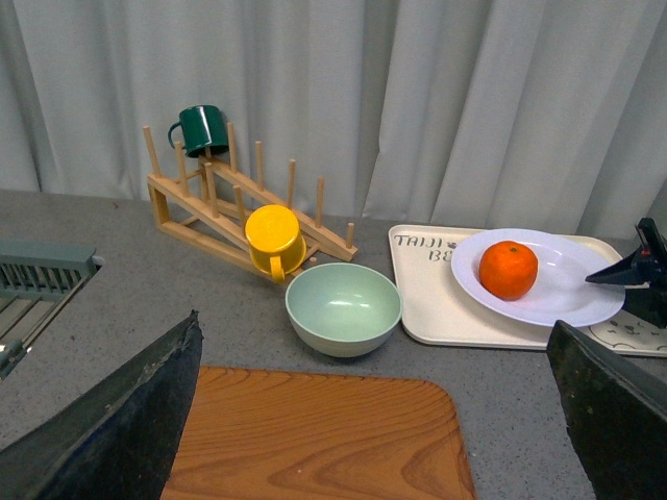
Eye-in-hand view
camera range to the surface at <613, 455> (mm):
79
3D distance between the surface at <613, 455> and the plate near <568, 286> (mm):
619
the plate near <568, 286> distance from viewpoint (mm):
620
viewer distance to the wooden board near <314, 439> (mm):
383
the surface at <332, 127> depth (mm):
662
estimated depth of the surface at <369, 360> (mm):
478
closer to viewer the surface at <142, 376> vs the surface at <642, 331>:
surface at <142, 376>
